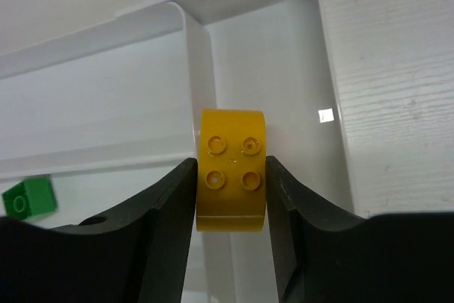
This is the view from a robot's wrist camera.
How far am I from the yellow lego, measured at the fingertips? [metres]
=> 0.013
